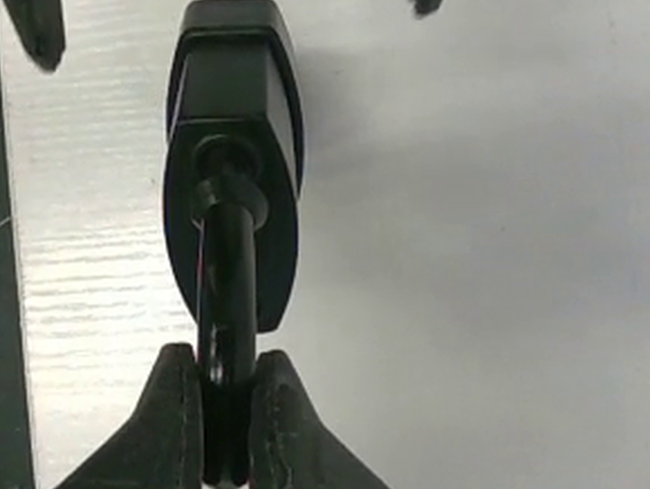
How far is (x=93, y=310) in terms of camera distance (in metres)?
0.273

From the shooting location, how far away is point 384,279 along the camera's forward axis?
0.276m

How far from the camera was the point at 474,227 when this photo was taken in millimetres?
277

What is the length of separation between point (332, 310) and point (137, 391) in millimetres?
67

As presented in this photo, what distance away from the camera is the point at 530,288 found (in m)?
0.277

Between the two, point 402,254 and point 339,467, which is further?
point 402,254

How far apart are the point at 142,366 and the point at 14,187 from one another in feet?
0.231

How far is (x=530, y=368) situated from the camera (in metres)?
0.276

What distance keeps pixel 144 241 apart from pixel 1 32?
3.23 inches

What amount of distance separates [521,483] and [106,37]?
190mm

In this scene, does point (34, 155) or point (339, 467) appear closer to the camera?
point (339, 467)

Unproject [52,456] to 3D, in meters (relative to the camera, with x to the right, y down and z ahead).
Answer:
(-0.087, 0.067, 0.271)

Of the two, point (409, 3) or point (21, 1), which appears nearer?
point (21, 1)

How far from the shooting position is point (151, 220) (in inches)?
10.79

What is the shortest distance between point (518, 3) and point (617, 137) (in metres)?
0.051

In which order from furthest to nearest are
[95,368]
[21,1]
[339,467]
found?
1. [95,368]
2. [21,1]
3. [339,467]

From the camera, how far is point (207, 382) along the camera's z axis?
0.124 meters

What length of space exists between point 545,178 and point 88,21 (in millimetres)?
151

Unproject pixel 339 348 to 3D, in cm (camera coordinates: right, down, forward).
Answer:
(0.4, 3.2, 27.5)

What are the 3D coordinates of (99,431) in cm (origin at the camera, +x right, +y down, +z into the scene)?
(-7.2, 5.9, 27.2)

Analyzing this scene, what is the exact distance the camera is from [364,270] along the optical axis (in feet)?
0.904

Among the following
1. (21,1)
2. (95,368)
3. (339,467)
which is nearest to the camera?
(339,467)

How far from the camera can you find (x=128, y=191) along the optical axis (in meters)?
0.274
